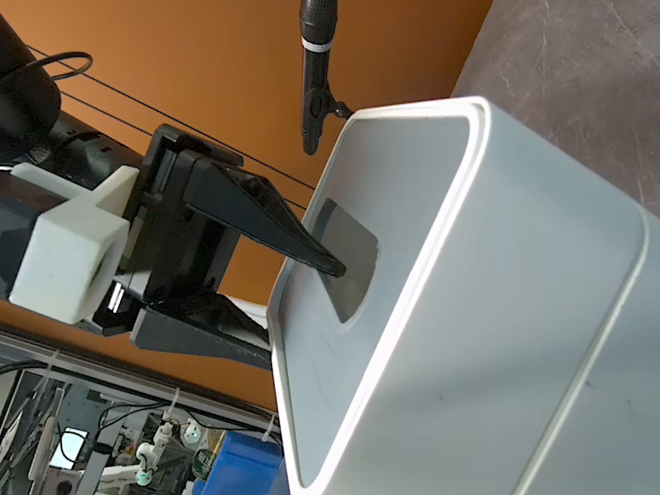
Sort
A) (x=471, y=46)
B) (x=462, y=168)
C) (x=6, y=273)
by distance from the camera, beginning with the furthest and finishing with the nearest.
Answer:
(x=471, y=46), (x=6, y=273), (x=462, y=168)

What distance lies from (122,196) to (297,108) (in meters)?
0.603

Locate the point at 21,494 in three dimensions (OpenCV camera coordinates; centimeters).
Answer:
(-40.8, 30.9, 66.9)

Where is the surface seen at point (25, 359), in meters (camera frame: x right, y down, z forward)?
(-0.456, 0.159, 0.762)

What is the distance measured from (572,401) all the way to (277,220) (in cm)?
15.0

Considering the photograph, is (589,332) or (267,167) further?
(267,167)

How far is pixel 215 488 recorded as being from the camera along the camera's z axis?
2.778ft

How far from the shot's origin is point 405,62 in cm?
81.3

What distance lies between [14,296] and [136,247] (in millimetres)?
77

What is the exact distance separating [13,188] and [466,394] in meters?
0.159

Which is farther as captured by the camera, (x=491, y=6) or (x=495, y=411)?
(x=491, y=6)

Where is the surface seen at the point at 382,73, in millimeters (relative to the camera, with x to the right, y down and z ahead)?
(91, -273, 809)

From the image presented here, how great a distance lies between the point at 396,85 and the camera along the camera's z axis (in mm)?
818

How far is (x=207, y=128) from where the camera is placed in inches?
30.60

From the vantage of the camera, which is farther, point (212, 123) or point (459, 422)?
point (212, 123)

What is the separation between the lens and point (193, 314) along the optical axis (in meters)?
0.252

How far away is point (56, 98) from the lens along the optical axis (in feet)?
0.830

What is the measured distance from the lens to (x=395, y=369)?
12.6 cm

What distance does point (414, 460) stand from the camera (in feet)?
0.437

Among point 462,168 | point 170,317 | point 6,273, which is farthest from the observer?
point 170,317

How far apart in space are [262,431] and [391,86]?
24.05 inches

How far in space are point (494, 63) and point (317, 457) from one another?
669mm

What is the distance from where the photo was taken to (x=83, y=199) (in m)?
0.185
